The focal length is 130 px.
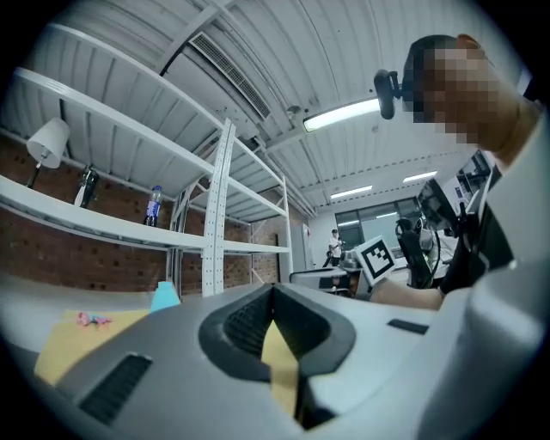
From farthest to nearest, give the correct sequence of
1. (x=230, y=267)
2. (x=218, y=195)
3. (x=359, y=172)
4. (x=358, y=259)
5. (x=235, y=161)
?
(x=359, y=172) → (x=230, y=267) → (x=235, y=161) → (x=218, y=195) → (x=358, y=259)

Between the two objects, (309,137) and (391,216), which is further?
(391,216)

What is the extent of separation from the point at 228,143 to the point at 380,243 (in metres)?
1.035

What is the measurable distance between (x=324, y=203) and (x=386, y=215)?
8.108 feet

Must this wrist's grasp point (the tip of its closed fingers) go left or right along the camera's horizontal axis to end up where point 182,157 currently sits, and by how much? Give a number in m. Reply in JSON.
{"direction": "left", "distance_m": 0.467}

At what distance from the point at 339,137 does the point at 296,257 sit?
231.6cm

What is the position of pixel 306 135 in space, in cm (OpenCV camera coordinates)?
(48.8, -130.4, 176.6)

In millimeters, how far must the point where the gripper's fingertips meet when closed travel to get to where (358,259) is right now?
157

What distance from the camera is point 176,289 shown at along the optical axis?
79.7cm

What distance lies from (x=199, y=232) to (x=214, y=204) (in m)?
0.715

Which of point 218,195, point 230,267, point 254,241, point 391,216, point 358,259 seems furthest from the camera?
point 391,216

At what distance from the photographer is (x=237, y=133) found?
61.34 inches

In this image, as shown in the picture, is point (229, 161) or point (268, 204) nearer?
point (229, 161)

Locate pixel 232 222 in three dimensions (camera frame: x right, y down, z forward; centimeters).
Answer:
(-54.1, 3.2, 161.5)

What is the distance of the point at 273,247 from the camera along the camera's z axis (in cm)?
112.2

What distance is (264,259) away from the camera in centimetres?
206.6

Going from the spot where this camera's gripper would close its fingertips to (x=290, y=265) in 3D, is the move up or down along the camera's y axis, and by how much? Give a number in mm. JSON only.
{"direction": "down", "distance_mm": 454}

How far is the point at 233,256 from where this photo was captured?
4.966ft

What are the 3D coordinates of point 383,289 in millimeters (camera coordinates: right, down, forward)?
(210, 134, 188)

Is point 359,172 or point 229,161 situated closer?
point 229,161

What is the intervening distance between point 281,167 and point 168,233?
2754mm

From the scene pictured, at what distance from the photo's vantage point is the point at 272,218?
8.594 ft

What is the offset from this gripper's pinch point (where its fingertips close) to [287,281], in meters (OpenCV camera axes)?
(0.217, 1.039, 2.044)

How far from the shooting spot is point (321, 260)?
4.610 meters

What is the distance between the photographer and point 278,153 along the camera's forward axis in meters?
2.404

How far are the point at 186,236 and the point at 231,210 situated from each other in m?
0.871

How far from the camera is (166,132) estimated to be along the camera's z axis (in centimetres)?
73.9
